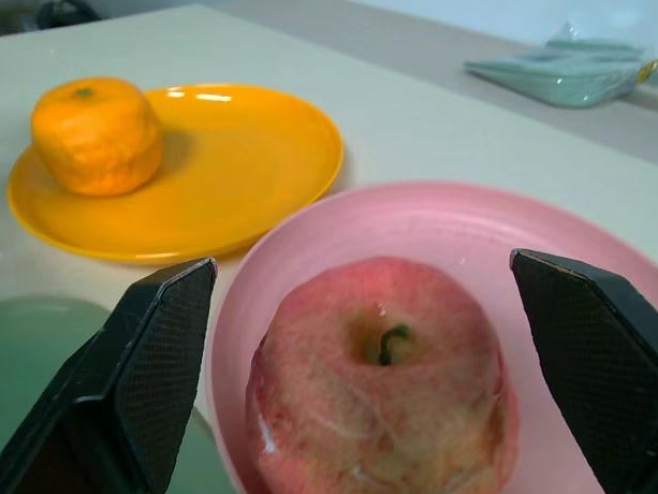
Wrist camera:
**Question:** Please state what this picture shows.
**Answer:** The picture shows a gripper positioned over a pink plate holding a red apple, with an orange citrus fruit on a yellow plate nearby.

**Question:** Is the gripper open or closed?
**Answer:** The gripper is open.

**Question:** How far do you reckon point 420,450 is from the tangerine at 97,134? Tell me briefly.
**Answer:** The distance of point 420,450 from the tangerine at 97,134 is about 21.4 cm.

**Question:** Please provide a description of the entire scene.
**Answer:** A pale table holds a pink plate with a reddish apple, a yellow plate with an orange citrus fruit, and part of a green item at the lower left. Two dark gripper fingers extend into view on either side of the apple. In the background, a pale blue-green item that appears to be wrapped in clear plastic lies on a grey surface.

